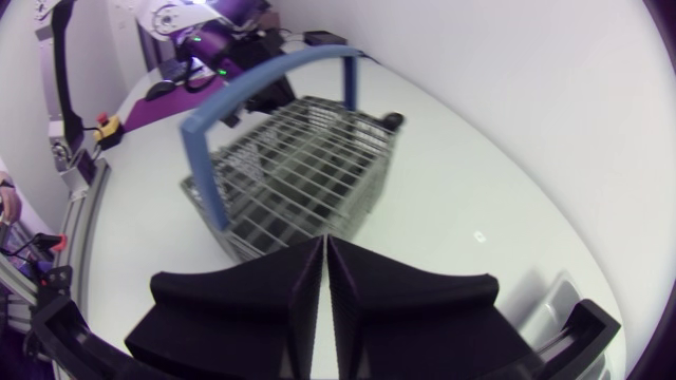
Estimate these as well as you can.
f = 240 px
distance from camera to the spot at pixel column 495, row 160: 439 millimeters
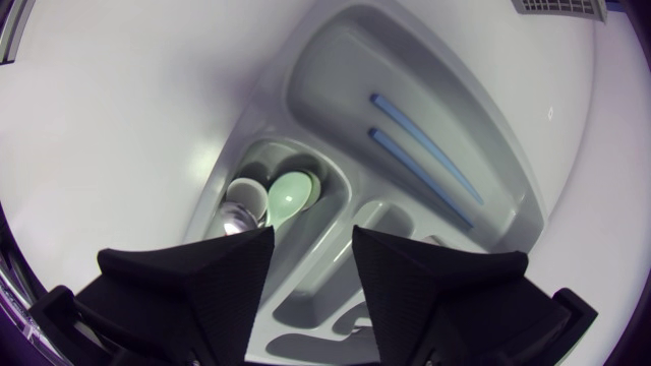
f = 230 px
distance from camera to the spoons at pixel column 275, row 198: 142 millimeters
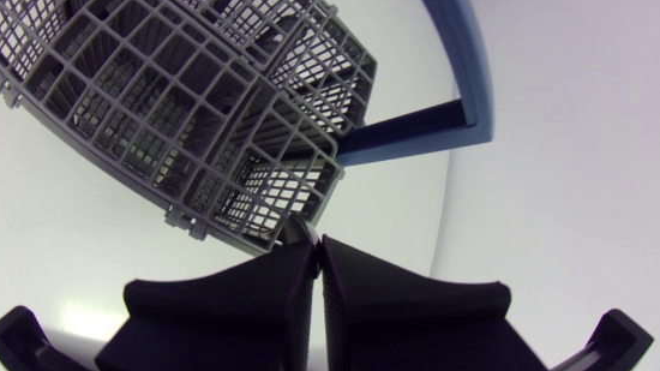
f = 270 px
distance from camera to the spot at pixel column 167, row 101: 177 millimeters
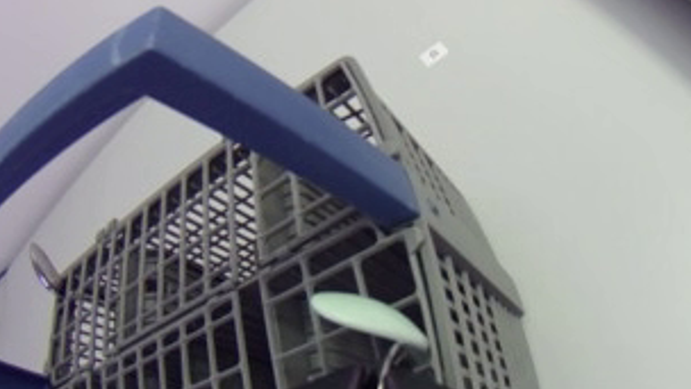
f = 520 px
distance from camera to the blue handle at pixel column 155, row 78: 98 millimeters
